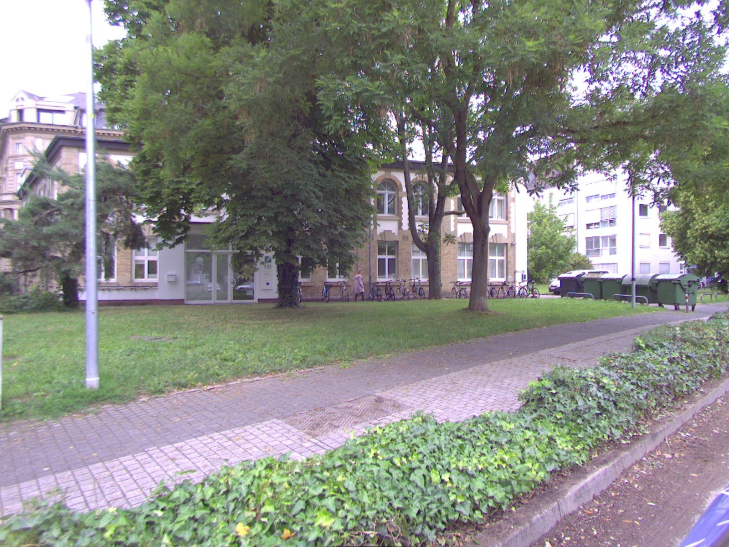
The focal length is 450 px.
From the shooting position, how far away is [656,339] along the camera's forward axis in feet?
18.4

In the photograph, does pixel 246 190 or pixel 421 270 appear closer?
pixel 246 190

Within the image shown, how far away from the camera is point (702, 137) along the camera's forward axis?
5773 millimetres

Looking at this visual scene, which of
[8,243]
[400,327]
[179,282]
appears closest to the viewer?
[400,327]

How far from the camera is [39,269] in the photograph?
1552 cm

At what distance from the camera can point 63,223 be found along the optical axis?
1467 cm

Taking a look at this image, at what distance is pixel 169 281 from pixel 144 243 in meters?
2.62

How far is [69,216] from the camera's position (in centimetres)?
1621

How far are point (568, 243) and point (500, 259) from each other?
16.8 m

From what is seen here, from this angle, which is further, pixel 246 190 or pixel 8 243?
pixel 8 243

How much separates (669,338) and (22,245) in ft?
59.6

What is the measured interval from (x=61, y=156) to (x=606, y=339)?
24324 mm

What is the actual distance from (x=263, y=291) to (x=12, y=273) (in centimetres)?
974

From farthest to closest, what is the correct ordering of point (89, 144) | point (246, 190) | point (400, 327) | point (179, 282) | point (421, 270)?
point (421, 270), point (179, 282), point (246, 190), point (400, 327), point (89, 144)

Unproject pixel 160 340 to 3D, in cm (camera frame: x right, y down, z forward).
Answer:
(-403, 128, 903)

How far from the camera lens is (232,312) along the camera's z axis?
15477 mm

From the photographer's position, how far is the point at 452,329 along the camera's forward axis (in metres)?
10.1

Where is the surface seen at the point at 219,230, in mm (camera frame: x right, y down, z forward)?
(-3677, -1049, 11586)

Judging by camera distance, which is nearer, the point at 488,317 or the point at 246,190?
the point at 246,190

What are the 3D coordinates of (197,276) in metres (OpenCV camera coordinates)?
(-8.56, 0.17, 23.41)

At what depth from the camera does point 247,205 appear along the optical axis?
428 inches

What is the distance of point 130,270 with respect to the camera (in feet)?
74.7

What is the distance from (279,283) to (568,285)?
1558cm
